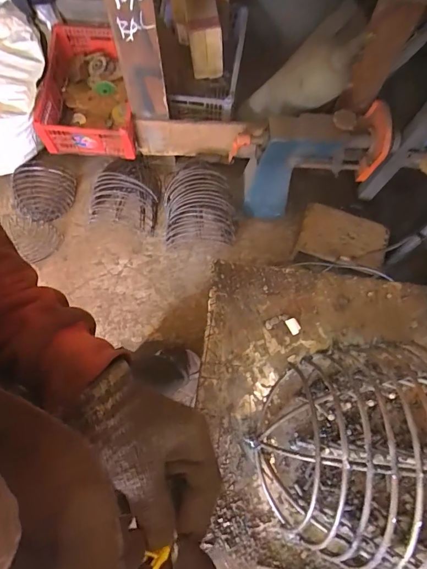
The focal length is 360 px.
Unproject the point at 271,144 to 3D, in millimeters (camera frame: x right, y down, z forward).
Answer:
(168, -404, 1048)

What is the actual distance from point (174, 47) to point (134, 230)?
0.64m

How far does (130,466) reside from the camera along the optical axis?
0.861ft

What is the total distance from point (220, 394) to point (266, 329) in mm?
92

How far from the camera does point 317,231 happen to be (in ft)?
4.02

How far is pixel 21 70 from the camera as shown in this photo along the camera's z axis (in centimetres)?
115.3

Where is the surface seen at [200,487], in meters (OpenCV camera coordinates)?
(-0.010, 0.163, 0.293)

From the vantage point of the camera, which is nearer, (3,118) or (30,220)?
(3,118)

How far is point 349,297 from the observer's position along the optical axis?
1.468 feet

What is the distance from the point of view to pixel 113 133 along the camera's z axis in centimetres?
117.5

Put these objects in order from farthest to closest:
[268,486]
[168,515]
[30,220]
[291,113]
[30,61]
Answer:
[30,220], [30,61], [291,113], [268,486], [168,515]

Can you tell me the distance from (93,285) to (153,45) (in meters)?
0.78

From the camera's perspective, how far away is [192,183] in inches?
49.41

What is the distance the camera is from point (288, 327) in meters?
0.43

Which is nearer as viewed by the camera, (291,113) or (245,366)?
(245,366)

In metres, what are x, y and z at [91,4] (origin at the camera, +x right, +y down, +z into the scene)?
(-0.406, -0.934, 1.210)

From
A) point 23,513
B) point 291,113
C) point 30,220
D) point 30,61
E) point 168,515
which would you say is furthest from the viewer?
point 30,220

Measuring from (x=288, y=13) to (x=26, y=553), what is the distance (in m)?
1.36

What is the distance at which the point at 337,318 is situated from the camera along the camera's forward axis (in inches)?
17.47

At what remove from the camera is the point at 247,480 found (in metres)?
0.40

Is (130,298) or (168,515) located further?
(130,298)

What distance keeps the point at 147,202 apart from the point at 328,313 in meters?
1.02

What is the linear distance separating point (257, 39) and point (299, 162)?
45.1 cm
